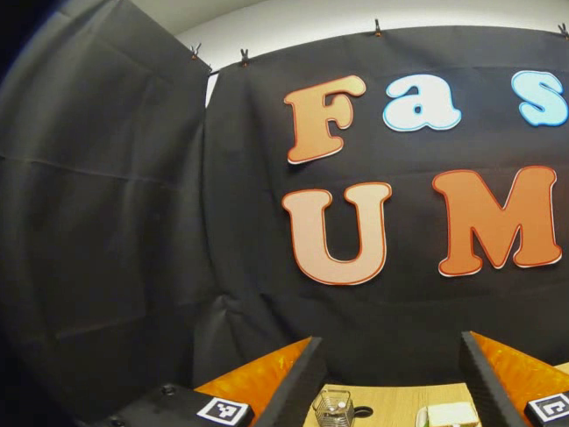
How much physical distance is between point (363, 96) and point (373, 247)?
537mm

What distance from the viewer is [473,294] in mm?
552

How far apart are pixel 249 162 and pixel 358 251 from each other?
0.501 metres

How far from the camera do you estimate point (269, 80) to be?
1.017 metres

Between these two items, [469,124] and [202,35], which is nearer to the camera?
[469,124]

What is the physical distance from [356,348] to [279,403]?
0.728 m

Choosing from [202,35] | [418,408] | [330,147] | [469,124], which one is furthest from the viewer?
[202,35]

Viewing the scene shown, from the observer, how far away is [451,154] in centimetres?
62.9

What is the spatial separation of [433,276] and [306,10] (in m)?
2.346

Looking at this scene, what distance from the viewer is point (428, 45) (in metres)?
0.729

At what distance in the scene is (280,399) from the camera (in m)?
0.088

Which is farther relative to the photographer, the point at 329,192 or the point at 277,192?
the point at 277,192

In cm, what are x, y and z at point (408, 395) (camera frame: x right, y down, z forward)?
(27.6, 56.1, 54.7)

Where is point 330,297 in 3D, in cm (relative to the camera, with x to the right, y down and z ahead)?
(11.9, 26.7, 74.6)

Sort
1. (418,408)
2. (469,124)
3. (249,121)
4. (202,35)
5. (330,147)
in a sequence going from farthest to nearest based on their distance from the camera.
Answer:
(202,35), (249,121), (330,147), (469,124), (418,408)

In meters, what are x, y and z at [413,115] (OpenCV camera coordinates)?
(0.354, -0.332, 0.706)

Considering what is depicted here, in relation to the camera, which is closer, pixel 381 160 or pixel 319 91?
pixel 381 160

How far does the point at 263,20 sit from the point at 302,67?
157.3 centimetres

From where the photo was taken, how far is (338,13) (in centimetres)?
161.9

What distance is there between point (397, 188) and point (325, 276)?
341 mm

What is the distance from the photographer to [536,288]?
0.468 m

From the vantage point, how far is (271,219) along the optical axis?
0.879 meters

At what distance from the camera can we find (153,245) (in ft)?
2.320
